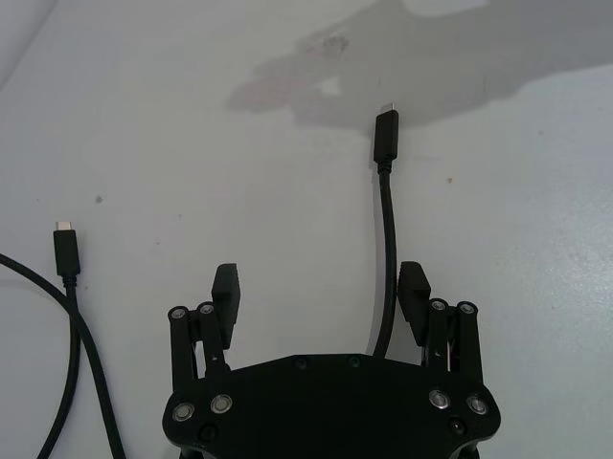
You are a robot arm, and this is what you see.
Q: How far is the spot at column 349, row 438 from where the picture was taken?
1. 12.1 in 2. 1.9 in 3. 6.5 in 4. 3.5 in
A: 4.
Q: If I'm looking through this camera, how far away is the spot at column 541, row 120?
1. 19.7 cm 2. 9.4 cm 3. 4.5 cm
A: 1.
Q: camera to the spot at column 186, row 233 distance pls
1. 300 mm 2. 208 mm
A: 2.
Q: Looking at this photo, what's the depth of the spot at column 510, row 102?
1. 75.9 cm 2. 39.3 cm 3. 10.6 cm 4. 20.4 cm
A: 4.
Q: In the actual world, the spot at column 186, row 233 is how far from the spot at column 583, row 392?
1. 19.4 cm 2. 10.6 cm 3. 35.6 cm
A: 1.
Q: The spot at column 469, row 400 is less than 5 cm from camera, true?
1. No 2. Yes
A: 1.
